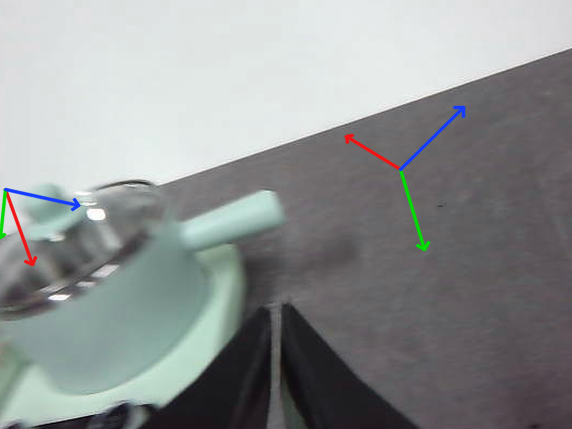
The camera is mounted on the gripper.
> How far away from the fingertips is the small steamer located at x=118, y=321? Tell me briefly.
The distance separating the small steamer located at x=118, y=321 from the fingertips is 245 mm.
